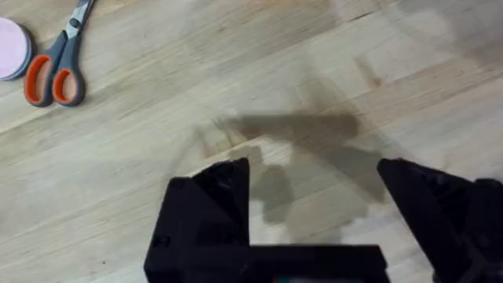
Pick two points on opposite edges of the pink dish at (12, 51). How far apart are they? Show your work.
Actual size ≈ 6.8 cm
Opposite edges: (18, 23), (18, 77)
Apparent size = 77 - 23 = 54 px
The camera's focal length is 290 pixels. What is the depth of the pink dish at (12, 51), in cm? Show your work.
Distance = focal length · actual size / apparent size = 290 · 6.8 / 54 = 36.5 cm
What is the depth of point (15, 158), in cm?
38.6
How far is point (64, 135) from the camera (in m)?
0.381
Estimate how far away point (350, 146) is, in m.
0.355
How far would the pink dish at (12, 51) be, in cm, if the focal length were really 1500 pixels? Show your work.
Distance = focal length · actual size / apparent size = 1500 · 6.8 / 54 = 188.9 cm
